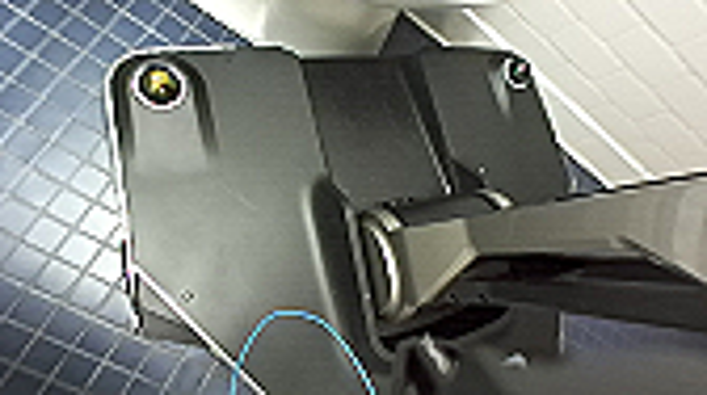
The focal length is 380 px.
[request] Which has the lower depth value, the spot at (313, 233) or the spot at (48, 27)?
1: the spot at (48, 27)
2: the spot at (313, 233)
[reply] 2: the spot at (313, 233)
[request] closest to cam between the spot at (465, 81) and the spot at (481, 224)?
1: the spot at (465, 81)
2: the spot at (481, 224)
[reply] 2: the spot at (481, 224)
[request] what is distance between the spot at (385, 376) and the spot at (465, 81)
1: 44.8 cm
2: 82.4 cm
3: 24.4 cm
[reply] 1: 44.8 cm
